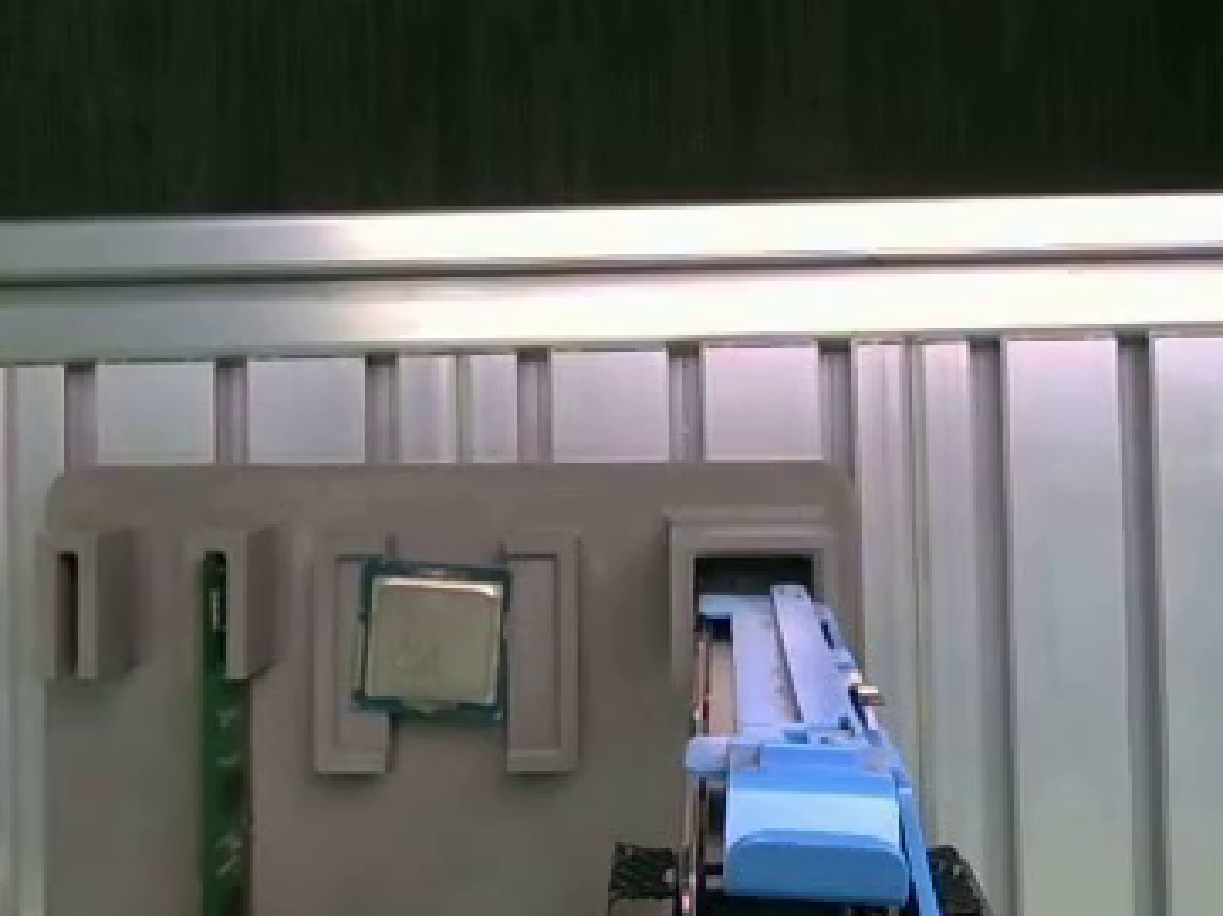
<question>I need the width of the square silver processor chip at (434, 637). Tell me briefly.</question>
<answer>The square silver processor chip at (434, 637) is roughly 3.3 cm across.</answer>
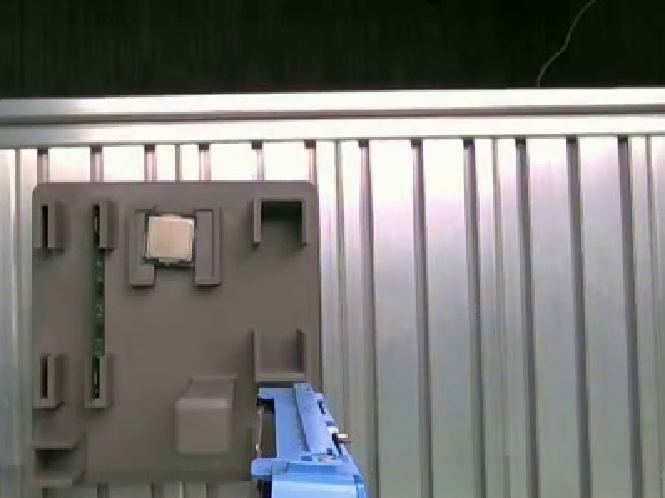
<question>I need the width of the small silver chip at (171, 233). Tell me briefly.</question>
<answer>The small silver chip at (171, 233) is roughly 3.2 cm across.</answer>
